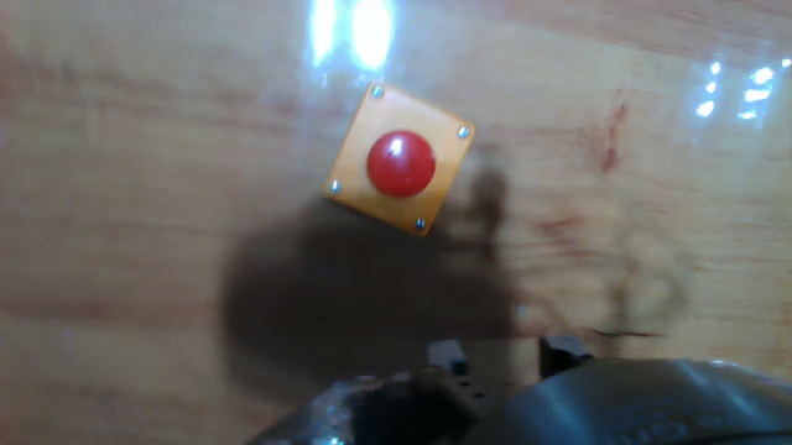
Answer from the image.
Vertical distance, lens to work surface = 405 mm.
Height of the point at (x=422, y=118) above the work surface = 64 mm.
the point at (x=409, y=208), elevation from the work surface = 69 mm.
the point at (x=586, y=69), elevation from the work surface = 0 mm.
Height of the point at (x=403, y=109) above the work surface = 64 mm.
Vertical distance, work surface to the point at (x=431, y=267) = 0 mm.
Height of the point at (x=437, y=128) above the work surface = 64 mm.
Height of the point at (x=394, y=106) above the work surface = 63 mm.
